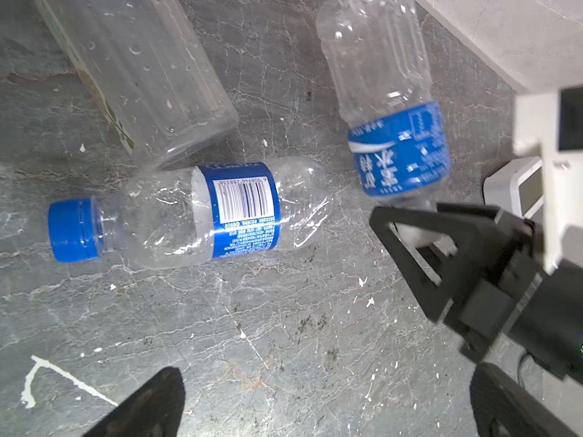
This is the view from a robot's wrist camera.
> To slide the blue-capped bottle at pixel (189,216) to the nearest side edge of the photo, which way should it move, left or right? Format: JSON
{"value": "left"}
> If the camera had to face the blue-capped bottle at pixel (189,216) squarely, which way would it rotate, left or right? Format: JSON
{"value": "left"}
